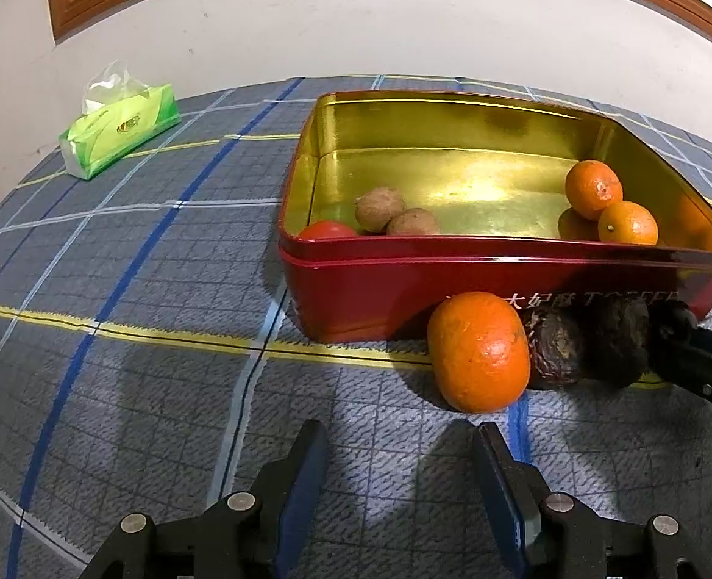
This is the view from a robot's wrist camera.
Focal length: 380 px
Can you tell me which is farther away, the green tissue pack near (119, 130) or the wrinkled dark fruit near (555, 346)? green tissue pack
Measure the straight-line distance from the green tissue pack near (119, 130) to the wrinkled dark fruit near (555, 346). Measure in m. 0.434
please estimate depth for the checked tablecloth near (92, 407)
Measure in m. 0.136
